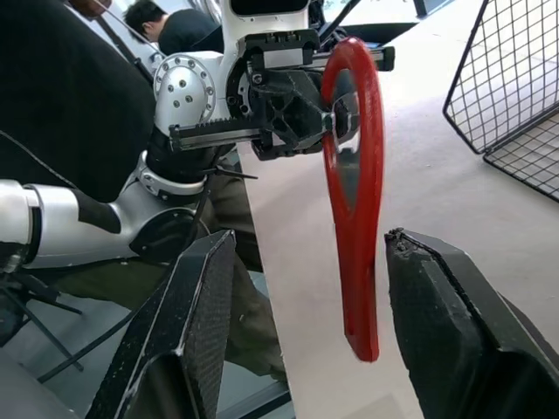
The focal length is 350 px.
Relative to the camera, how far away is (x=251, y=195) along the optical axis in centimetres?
49.9

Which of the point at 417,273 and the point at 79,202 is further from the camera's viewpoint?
the point at 79,202

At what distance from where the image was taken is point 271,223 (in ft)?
1.394

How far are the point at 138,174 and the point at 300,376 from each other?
0.740ft

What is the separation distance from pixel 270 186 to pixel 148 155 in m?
0.206

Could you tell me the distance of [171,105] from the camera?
268 mm

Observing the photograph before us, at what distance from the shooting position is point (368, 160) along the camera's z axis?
0.079m

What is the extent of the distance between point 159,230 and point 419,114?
0.328 meters

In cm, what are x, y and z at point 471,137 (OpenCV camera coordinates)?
(19.1, -7.0, 33.6)

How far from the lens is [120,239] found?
0.308m

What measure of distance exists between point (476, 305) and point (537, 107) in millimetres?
348

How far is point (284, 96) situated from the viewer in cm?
13.2

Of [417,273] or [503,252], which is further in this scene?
[503,252]

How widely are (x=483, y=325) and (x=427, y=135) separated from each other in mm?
363

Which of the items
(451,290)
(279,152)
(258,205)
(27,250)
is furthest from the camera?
(258,205)

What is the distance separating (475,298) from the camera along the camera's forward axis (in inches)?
2.54

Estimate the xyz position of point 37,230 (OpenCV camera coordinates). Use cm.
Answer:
(-17.9, 1.6, 25.3)

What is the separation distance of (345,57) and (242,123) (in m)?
0.102

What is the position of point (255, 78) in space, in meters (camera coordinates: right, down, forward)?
(-0.010, -0.064, 0.168)

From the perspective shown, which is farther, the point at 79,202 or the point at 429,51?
the point at 429,51

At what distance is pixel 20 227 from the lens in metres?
0.245

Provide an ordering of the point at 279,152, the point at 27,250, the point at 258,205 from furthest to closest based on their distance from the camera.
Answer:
1. the point at 258,205
2. the point at 27,250
3. the point at 279,152

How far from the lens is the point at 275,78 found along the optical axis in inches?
5.99
